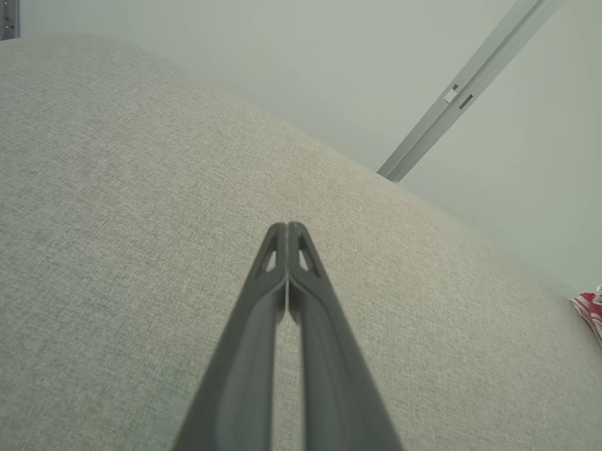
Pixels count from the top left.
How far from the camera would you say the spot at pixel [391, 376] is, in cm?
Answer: 20.7 centimetres
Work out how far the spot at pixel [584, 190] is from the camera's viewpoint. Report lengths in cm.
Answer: 75.3 centimetres
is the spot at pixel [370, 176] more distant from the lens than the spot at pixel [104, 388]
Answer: yes
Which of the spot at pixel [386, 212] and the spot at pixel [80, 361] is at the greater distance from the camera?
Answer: the spot at pixel [386, 212]
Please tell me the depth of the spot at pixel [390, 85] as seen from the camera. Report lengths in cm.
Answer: 64.1 centimetres
